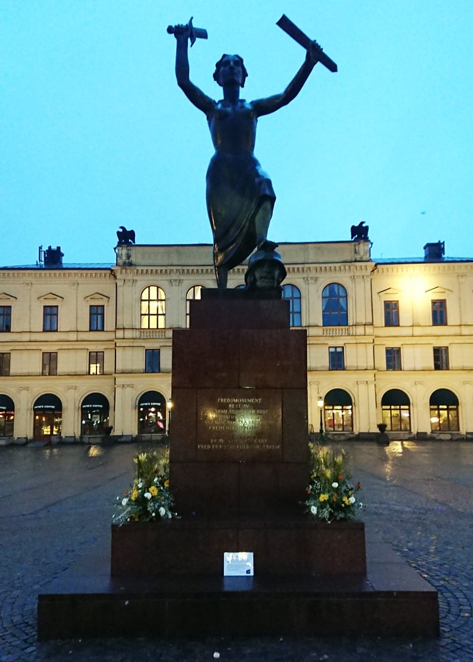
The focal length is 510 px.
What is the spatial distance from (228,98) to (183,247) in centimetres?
3302

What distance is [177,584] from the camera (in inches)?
204

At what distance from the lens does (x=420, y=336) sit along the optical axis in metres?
39.8

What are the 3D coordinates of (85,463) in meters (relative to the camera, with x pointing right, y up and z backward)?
(-7.16, -6.26, -24.39)

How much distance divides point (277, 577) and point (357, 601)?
86cm

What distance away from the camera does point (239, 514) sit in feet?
18.9

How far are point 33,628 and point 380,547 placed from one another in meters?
4.18

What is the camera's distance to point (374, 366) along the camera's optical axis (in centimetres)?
3894

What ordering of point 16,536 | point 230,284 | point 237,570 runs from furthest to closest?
point 230,284
point 16,536
point 237,570

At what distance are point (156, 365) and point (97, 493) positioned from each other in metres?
25.1

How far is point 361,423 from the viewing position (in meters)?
38.2

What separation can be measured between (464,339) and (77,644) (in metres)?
39.6

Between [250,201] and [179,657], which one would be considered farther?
[250,201]

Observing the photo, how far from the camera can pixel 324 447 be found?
22.4 ft

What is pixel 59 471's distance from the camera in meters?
21.0

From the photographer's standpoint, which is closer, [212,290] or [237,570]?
[237,570]

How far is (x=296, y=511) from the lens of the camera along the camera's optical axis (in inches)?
232

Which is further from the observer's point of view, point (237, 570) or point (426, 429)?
point (426, 429)

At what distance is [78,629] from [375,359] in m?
37.1

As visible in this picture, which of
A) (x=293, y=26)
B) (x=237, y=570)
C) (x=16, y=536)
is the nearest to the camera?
(x=237, y=570)

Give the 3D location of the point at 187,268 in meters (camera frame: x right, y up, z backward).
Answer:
(-3.75, 4.77, -39.53)

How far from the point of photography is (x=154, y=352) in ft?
129

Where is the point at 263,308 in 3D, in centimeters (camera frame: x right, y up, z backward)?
(35, 29, -664)
